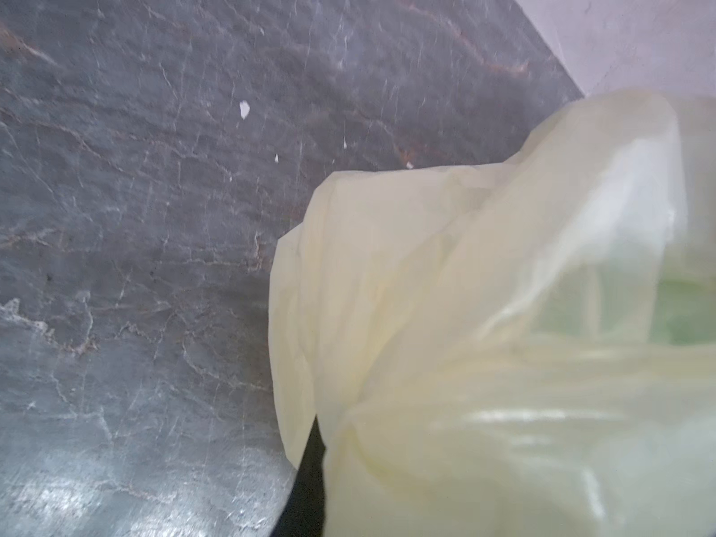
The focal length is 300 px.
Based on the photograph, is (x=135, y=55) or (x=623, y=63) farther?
(x=623, y=63)

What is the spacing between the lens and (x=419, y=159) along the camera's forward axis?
0.249 meters

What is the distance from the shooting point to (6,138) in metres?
0.126

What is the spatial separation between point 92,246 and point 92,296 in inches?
0.91

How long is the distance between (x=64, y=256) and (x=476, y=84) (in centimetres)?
34.4

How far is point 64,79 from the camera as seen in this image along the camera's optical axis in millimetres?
139

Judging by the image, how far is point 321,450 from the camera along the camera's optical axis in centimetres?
7.3

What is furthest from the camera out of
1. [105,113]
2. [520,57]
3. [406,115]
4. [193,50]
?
[520,57]

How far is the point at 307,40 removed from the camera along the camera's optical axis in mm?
209

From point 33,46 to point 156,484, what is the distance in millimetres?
211

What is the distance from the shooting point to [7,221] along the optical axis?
0.408 ft

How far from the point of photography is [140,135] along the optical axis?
15.3 cm

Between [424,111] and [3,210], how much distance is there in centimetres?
27.4

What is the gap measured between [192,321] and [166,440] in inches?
2.17

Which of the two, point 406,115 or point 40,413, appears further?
point 406,115

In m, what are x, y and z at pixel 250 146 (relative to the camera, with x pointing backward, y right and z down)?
(-0.182, -0.068, -0.072)

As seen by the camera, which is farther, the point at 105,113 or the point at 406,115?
the point at 406,115

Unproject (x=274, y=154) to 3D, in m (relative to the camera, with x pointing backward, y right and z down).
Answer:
(-0.189, -0.055, -0.069)

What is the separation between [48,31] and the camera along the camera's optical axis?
137mm

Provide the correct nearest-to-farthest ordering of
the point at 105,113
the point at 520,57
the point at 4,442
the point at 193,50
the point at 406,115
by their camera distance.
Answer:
the point at 4,442 < the point at 105,113 < the point at 193,50 < the point at 406,115 < the point at 520,57

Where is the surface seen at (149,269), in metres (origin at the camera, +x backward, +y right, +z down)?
(-0.150, -0.109, 0.000)

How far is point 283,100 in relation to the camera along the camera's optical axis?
19.6 centimetres

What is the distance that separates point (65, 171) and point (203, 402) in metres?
0.129
